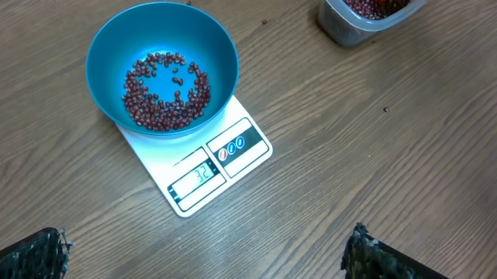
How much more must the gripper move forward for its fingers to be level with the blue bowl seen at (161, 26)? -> 12.8 in
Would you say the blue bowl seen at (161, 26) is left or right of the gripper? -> left
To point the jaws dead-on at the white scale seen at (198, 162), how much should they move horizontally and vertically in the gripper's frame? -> left: 0.5 in, down: 4.6 in
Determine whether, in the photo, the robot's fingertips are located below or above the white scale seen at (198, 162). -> below
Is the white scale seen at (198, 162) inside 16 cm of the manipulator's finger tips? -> no
